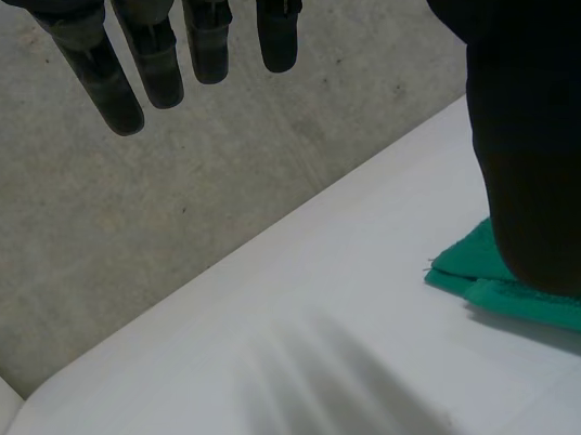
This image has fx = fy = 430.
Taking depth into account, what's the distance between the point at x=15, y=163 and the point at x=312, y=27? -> Close to 48.7 cm.
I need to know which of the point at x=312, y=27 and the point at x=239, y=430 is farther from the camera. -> I'd go with the point at x=312, y=27.
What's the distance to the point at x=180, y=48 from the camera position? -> It's about 63.4 cm away.
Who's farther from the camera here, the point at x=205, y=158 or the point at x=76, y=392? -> The point at x=205, y=158 is further away.
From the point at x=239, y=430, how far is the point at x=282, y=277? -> 21.7 cm or so.
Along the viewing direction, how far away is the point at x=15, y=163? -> The depth is 59.3 cm.
